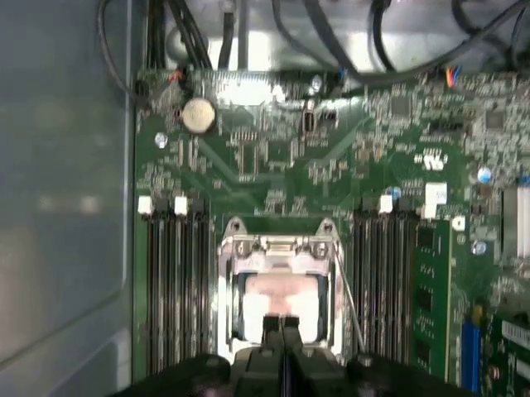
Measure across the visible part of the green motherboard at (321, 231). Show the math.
Real span ≈ 22.9 cm
Edges: (135, 229), (523, 235)
Apparent span = √((523 − 135)² + (235 − 229)²) = 388 px
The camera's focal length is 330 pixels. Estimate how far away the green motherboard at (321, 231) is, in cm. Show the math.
Distance = focal length × real span ÷ apparent span = 330 × 22.9 ÷ 388 = 19.5 cm
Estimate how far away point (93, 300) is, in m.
0.161
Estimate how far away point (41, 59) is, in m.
0.117
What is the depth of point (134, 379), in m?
0.199
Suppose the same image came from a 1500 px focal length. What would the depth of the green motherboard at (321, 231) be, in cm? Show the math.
Distance = focal length × real span ÷ apparent span = 1500 × 22.9 ÷ 388 = 88.5 cm
